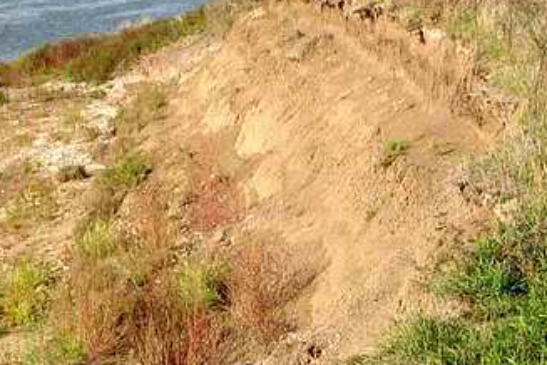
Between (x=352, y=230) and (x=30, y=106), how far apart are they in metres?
16.9

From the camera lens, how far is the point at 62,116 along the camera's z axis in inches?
891

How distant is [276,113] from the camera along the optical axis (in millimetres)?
14344

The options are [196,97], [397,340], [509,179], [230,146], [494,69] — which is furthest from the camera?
[196,97]

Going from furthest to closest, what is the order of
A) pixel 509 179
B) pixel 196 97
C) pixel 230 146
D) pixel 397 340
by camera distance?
pixel 196 97, pixel 230 146, pixel 509 179, pixel 397 340

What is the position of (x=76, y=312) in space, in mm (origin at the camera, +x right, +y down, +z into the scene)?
(-2300, 1514, 9985)

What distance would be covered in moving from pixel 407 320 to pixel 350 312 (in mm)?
1264

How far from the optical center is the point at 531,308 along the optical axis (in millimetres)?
6525

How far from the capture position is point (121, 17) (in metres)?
46.2

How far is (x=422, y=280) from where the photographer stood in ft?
24.3

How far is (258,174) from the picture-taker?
13.3 metres

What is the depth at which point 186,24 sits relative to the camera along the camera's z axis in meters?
31.1

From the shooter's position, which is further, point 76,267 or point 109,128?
point 109,128

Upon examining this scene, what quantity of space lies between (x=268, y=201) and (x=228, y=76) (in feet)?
18.8

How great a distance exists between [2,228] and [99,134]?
5.61m

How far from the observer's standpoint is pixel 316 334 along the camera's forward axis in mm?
8129

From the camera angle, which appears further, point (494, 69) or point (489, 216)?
point (494, 69)

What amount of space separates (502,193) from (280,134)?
20.4 ft

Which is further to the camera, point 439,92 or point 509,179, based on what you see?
point 439,92

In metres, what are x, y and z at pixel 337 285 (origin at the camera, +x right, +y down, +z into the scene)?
(0.64, 1.05, 8.98)

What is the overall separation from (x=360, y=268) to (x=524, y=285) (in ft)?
7.58

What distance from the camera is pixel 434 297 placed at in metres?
7.09

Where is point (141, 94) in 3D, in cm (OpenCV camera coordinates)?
(-332, -221, 2176)
